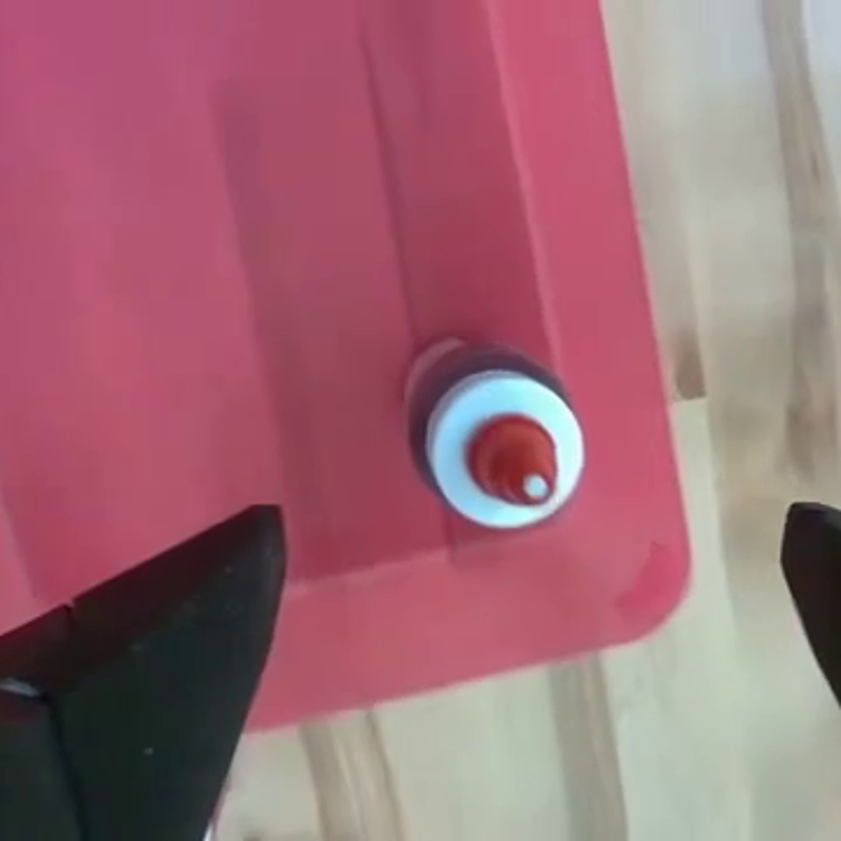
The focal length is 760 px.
**What's the sideways correction so the jaws line up with the red tray at pixel <92, 281>? (in centimetres)**
12.1 cm left

**For pointing straight at the red tray at pixel <92, 281>, is the needed shift up or down in the camera frame?**
up

**Would moving the gripper 19 cm in its pointing direction leave it still before the red tray at pixel <92, 281>? (Y/N)**
N

